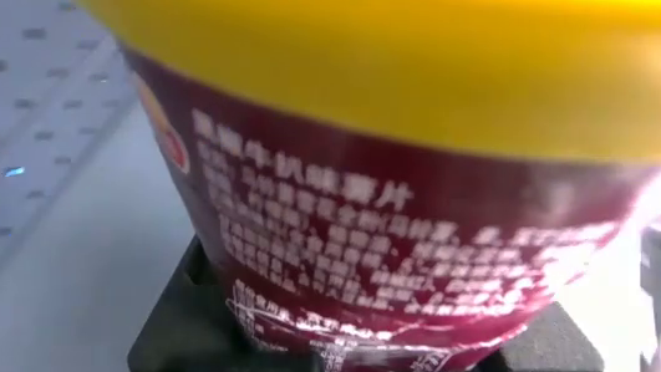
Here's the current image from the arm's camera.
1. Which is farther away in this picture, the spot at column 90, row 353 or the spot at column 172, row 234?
The spot at column 172, row 234.
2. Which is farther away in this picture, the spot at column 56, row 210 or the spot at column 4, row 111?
The spot at column 56, row 210.
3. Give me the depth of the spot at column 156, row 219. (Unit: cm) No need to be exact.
23 cm.
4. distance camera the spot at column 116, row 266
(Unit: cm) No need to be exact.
22 cm.
